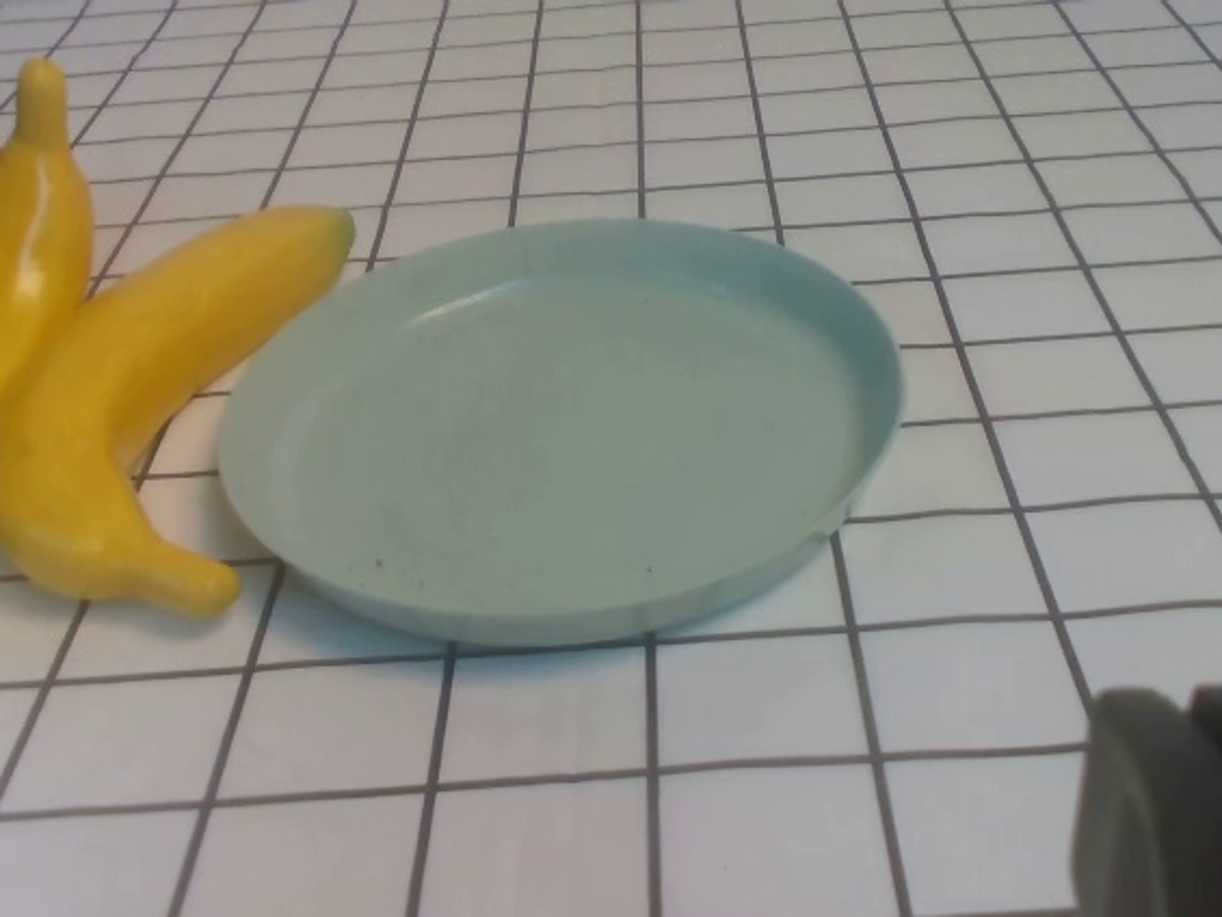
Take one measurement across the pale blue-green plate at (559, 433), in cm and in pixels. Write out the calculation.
Actual size ~ 18.2 cm
Edge pixels: (221, 468), (901, 400)
Apparent size = sqrt((901 - 221)**2 + (468 - 400)**2) = 683 px
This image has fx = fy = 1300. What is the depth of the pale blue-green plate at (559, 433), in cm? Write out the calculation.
Distance = focal length * actual size / apparent size = 1300 * 18.2 / 683 = 34.6 cm
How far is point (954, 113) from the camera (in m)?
0.530
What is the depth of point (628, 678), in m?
0.302
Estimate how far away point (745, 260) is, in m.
0.416
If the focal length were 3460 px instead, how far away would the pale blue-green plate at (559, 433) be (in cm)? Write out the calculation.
Distance = focal length * actual size / apparent size = 3460 * 18.2 / 683 = 92.2 cm
